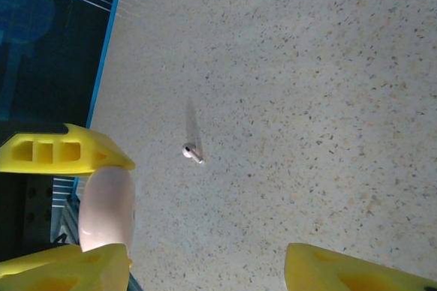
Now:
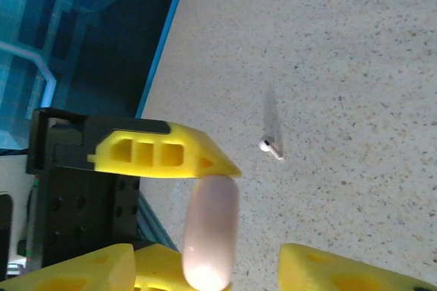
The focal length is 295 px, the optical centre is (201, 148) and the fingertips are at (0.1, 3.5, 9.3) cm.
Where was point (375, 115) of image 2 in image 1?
[266, 112]
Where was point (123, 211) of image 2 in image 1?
[35, 218]
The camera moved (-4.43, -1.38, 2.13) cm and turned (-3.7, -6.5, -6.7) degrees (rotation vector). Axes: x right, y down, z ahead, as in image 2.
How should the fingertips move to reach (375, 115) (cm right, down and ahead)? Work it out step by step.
Match in image 1: (266, 112)
Lens distortion: small
Corrected for the turn = (266, 112) rotated by (3.7, 6.5, 6.7) degrees = (308, 101)
Parallax in x = 308 − 375 = -67 px
Pixels from centre = 308 − 201 = 107 px
Depth = (focal length × move right − pixels from centre × move ahead) ÷ parallax = (295 × (-4.43) − 107 × 2.13) ÷ (-67) = (-1306.85 − 227.91) ÷ (-67) = -1534.76 ÷ (-67) = 22.9 cm
Right of the camera = (x − centre x) × depth ÷ focal length = (375 − 201) × 22.9 ÷ 295 = 13.5 cm
Down from the camera = (y − centre y) × depth ÷ focal length = (115 − 148) × 22.9 ÷ 295 = -2.6 cm
From the fingertips = (right, down, depth) − fingertips = (13.5, -2.6, 22.9) − (0.1, 3.5, 9.3) = (13.4, -6.1, 13.6) cm
Would closing now pinch that exact spot? no
